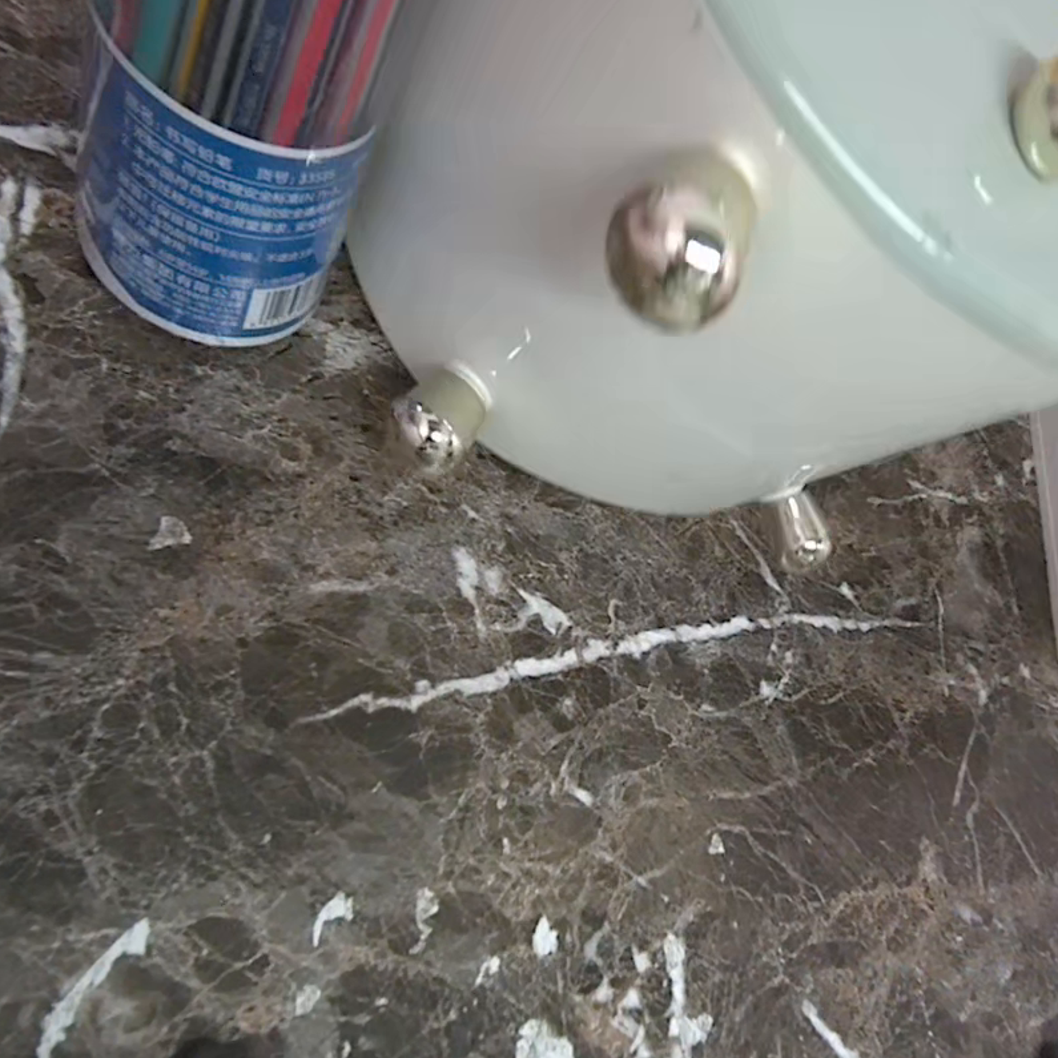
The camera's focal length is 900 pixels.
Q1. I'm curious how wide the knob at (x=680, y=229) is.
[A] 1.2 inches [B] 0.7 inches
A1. A

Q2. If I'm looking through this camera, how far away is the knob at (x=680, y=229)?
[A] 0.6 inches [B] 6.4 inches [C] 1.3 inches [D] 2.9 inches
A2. B

